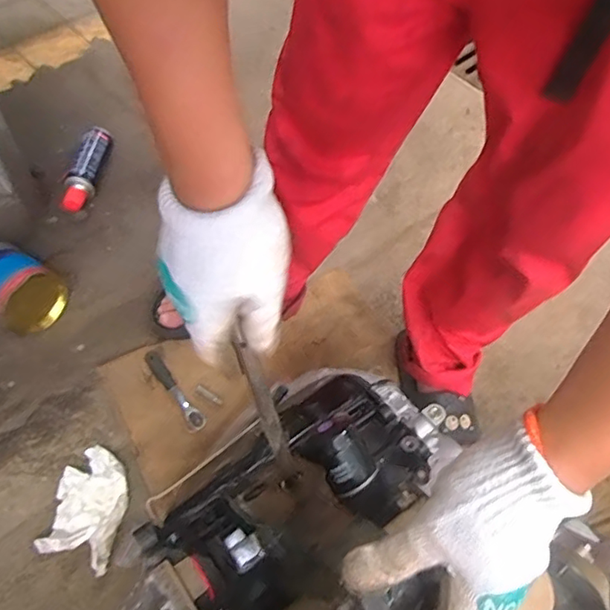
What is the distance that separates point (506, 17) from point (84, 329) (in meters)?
0.792

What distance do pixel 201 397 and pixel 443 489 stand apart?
2.104 ft

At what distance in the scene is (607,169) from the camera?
1.633 feet

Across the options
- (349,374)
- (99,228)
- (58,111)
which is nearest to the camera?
(349,374)

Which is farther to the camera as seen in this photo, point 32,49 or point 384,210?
point 32,49

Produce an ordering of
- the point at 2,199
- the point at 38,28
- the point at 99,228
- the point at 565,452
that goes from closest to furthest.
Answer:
the point at 565,452, the point at 2,199, the point at 99,228, the point at 38,28

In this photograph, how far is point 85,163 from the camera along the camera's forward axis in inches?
42.74

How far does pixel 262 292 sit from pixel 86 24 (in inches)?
55.84

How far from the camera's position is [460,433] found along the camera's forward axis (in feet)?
2.831

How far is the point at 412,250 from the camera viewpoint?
1.140m

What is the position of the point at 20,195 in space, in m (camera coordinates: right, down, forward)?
(-0.482, -0.186, 0.940)

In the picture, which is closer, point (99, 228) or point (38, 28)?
point (99, 228)

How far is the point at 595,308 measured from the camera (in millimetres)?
1106

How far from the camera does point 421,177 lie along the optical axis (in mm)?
1183

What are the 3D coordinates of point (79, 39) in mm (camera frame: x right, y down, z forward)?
(-570, -672, 1404)

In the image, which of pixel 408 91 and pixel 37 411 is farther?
pixel 37 411

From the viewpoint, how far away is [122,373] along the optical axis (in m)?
0.907

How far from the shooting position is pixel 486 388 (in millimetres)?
972

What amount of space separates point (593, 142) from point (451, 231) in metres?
0.271

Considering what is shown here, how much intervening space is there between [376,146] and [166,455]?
0.564 metres

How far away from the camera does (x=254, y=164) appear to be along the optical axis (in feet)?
1.033

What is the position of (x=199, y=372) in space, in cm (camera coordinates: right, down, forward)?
(-17.6, 11.3, 92.7)

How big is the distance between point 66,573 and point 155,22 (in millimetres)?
790
